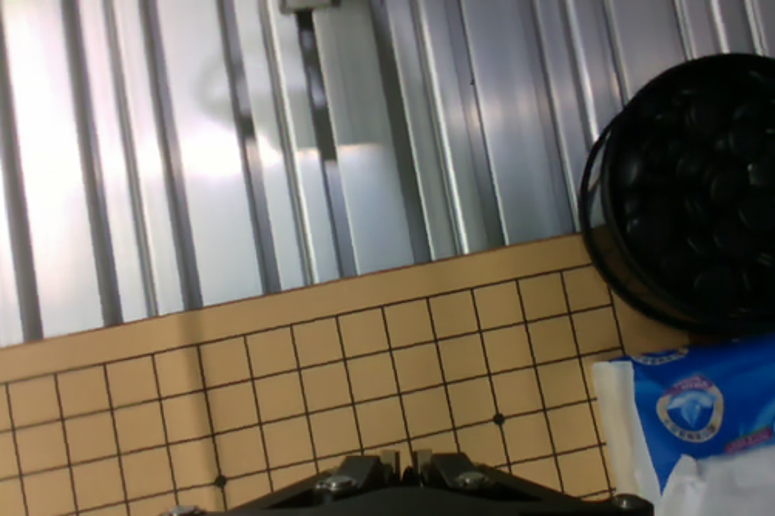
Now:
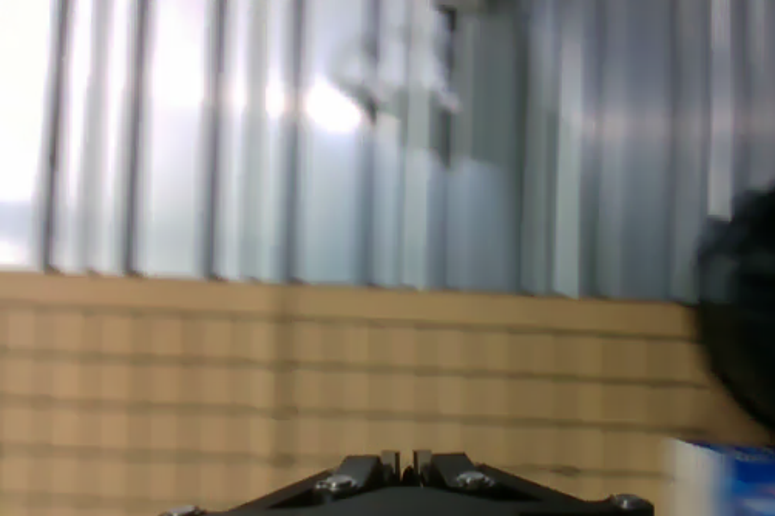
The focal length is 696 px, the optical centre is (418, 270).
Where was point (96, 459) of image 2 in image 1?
out of view
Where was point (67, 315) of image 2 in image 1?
out of view
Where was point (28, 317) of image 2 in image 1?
out of view
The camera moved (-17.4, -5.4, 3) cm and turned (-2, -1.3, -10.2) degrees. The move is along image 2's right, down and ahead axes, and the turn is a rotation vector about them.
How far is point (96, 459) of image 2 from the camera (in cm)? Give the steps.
Match in image 1: out of view, so can't triangulate
Estimated depth ≈ 31.2 cm
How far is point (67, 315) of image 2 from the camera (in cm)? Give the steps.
Match in image 1: out of view, so can't triangulate
Estimated depth ≈ 31.6 cm
